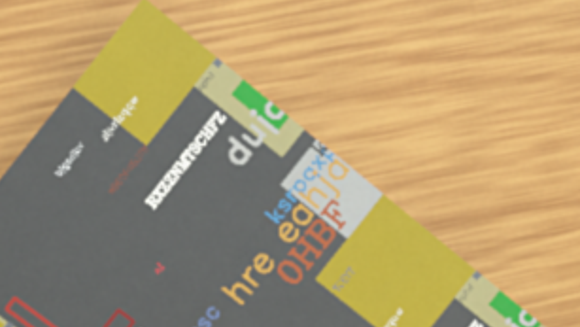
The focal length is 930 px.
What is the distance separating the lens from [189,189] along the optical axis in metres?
0.19

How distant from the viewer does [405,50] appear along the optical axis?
20.5cm

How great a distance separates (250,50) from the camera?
0.20m

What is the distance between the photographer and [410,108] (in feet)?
0.68

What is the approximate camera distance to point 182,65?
0.613 feet

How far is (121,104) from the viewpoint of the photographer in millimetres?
185

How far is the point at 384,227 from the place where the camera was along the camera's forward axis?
0.643 feet

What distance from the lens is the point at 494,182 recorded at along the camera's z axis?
0.691 feet

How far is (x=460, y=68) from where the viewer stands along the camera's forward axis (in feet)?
0.68
